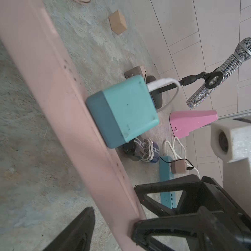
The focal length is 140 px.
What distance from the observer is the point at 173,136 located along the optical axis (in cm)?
61.0

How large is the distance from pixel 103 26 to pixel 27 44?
0.291 m

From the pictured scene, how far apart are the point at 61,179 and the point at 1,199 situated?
49 mm

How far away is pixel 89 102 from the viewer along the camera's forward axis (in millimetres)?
98

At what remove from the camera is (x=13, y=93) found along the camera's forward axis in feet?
0.526

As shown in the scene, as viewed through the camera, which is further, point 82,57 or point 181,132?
point 181,132

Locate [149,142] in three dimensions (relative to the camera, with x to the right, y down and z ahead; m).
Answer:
(0.058, 0.038, 0.327)

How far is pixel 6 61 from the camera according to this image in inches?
6.42

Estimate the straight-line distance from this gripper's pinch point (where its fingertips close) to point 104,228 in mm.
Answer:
140

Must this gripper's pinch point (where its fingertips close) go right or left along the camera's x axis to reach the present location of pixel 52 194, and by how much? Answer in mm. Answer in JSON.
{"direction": "left", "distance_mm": 89}

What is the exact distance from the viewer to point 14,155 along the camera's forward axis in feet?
0.466

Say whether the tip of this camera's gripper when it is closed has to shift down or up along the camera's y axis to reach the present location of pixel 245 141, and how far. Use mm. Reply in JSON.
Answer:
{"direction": "up", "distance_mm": 41}

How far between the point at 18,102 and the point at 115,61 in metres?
0.227

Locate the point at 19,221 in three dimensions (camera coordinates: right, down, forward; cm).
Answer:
(-8.9, 7.8, 13.1)

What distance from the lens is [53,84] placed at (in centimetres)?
9.2

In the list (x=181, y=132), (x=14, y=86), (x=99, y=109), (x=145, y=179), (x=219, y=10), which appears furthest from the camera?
(x=181, y=132)

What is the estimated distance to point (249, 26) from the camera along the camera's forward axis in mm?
464

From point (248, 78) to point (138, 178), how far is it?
0.728 metres

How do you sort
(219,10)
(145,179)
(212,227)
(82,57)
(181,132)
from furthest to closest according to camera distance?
1. (181,132)
2. (219,10)
3. (145,179)
4. (82,57)
5. (212,227)

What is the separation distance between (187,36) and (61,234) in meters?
0.658

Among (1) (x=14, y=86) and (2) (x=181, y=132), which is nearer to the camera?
(1) (x=14, y=86)

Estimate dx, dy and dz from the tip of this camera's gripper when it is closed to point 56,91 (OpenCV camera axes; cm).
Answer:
(-5.5, -7.3, 0.1)

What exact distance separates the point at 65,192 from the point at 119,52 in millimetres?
311

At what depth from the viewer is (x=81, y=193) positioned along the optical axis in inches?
7.16

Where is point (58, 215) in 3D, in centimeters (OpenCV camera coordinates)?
(-6.9, 8.9, 15.6)

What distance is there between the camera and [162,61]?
2.068ft

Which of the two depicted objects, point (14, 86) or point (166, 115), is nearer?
point (14, 86)
